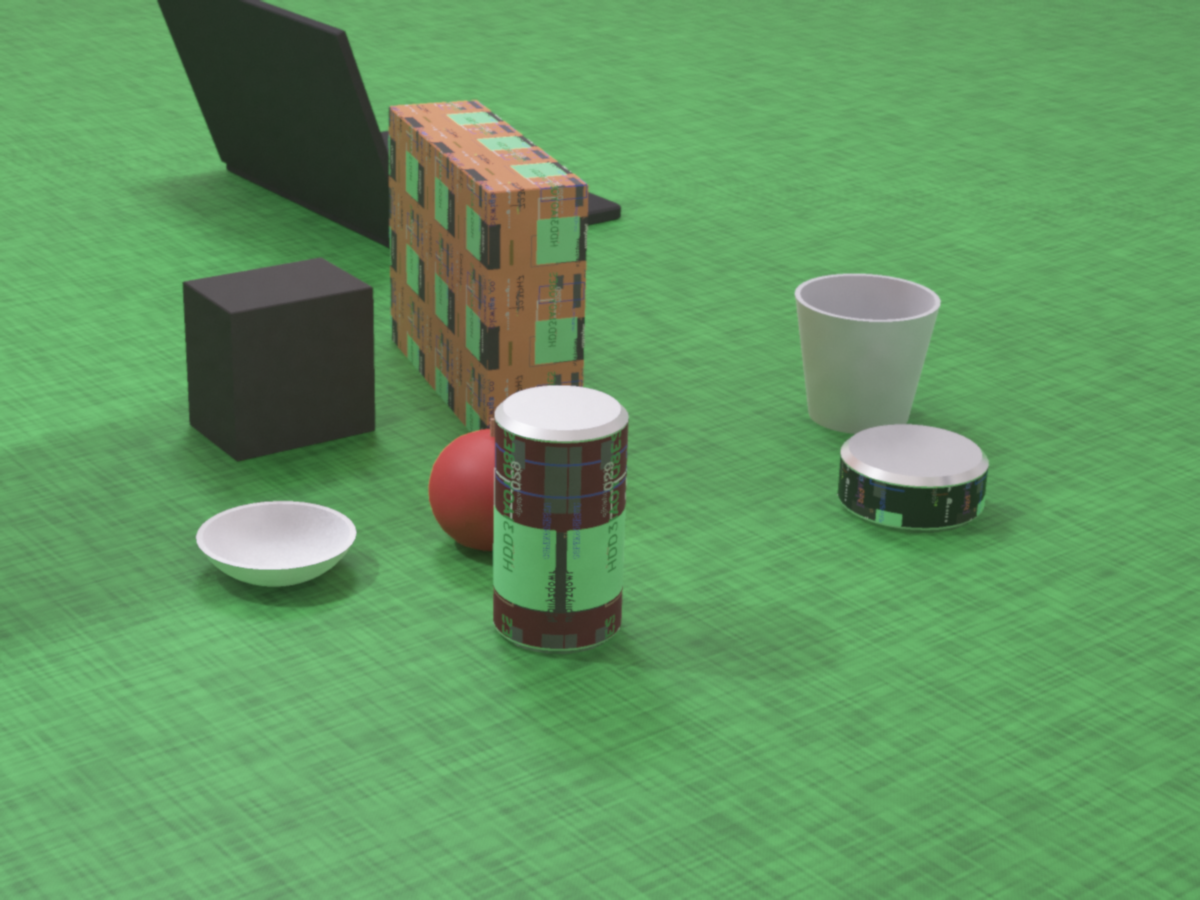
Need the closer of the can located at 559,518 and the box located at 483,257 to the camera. can
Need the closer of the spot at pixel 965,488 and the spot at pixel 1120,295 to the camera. spot at pixel 965,488
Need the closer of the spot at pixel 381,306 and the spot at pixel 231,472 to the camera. spot at pixel 231,472
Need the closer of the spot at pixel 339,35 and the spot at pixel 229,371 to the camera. spot at pixel 229,371
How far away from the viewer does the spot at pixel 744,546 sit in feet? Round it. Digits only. 4
